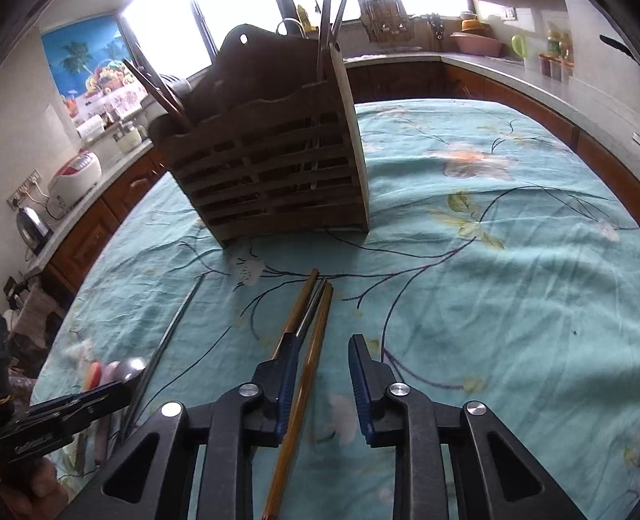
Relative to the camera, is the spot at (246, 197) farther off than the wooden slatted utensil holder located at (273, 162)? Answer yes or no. Yes
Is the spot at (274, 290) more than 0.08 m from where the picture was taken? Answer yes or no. Yes
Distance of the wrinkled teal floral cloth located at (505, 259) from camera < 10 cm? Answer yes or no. No
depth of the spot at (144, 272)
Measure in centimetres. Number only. 25.0
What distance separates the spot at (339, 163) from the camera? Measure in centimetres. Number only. 16.2
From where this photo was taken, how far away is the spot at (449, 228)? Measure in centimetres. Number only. 17.7
